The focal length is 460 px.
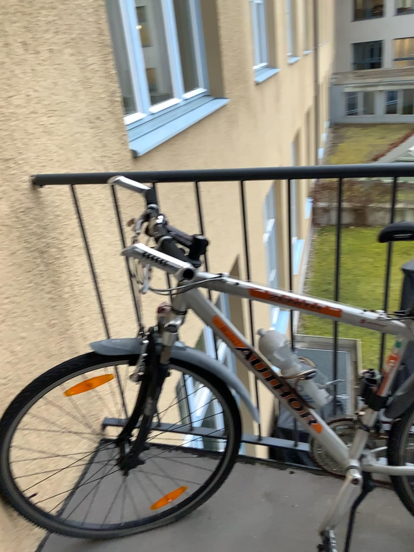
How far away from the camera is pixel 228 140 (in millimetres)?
3648

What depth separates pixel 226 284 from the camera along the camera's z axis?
1.06m

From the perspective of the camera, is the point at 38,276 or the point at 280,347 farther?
the point at 38,276

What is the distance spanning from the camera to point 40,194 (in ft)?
4.53

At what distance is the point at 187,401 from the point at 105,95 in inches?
46.2

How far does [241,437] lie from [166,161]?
5.40ft

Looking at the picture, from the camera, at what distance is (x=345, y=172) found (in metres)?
1.10

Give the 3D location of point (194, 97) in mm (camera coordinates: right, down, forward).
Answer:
(-84, -1222, 3234)

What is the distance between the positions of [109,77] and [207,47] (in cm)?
199

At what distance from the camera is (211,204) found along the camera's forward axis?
349 centimetres

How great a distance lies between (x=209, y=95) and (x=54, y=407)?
9.03ft

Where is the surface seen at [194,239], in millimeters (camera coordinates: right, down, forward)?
(-28, -73, 1087)

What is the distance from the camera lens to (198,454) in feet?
5.04

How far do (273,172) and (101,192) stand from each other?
84 centimetres

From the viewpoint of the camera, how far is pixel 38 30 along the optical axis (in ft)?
4.46

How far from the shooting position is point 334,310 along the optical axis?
3.62 feet

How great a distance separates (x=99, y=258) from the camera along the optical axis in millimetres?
1729

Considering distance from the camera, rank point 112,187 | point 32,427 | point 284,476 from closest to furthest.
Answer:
point 112,187 → point 32,427 → point 284,476

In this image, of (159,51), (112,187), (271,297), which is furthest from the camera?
(159,51)

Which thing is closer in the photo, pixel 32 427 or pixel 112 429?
pixel 112 429

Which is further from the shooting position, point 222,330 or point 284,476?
point 284,476

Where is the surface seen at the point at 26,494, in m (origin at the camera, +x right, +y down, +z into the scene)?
(-0.52, 0.64, 1.31)

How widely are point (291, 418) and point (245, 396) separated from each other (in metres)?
0.18
